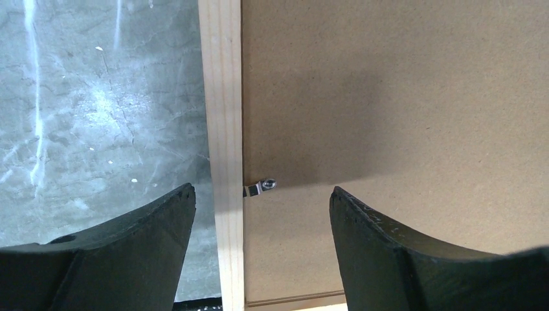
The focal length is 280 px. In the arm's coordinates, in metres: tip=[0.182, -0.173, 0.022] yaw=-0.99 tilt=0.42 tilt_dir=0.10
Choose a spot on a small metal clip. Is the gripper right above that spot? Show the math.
Small metal clip: pixel (265, 184)
Where the gripper would land: (258, 176)
Gap right in the image ≈ 0.004 m
Gap up in the image ≈ -0.005 m
Image right, in the arm's axes = (cos(yaw), sin(yaw)) = (cos(-0.99), sin(-0.99)) = (0.549, -0.836)
Image up, in the arm's axes = (-sin(yaw), cos(yaw)) = (0.836, 0.549)
Move = gap right × image right + gap up × image up = 0.004 × (0.549, -0.836) + (-0.005) × (0.836, 0.549) = (-0.002, -0.006) m
Goal = tip + move = (0.182, -0.173) + (-0.002, -0.006) = (0.180, -0.179) m
Length of the move = √((-0.002)² + (-0.006)²) = 0.006 m
Lined up (within 0.02 m)? 0.006 < 0.02, so yes
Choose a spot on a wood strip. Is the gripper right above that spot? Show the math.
Wood strip: pixel (218, 12)
Where the gripper would land: (258, 176)
Gap right in the image ≈ -0.015 m
Gap up in the image ≈ 0.084 m
Image right, in the arm's axes = (cos(yaw), sin(yaw)) = (cos(-0.99), sin(-0.99)) = (0.549, -0.836)
Image up, in the arm's axes = (-sin(yaw), cos(yaw)) = (0.836, 0.549)
Move = gap right × image right + gap up × image up = -0.015 × (0.549, -0.836) + 0.084 × (0.836, 0.549) = (0.062, 0.059) m
Goal = tip + move = (0.182, -0.173) + (0.062, 0.059) = (0.244, -0.114) m
Length of the move = √(0.062² + 0.059²) = 0.086 m
Lined up (within 0.02 m)? 0.086 ≥ 0.02, so no
